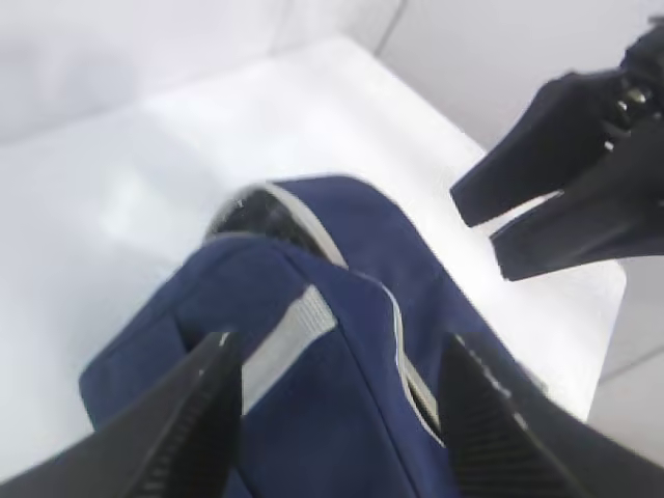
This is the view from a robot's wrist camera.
pixel (378, 329) camera range: 21.0 centimeters
the bag seen at (342, 416) camera depth: 20.5 centimeters
pixel (263, 427) ↔ the bag seen at (342, 416) distance: 4.2 centimeters
pixel (278, 439) observed depth: 22.4 centimeters
Euclidean distance pixel (71, 258) to pixel (378, 329): 31.6 centimeters
distance camera to pixel (71, 258): 42.2 centimeters
pixel (217, 258) observed depth: 23.8 centimeters
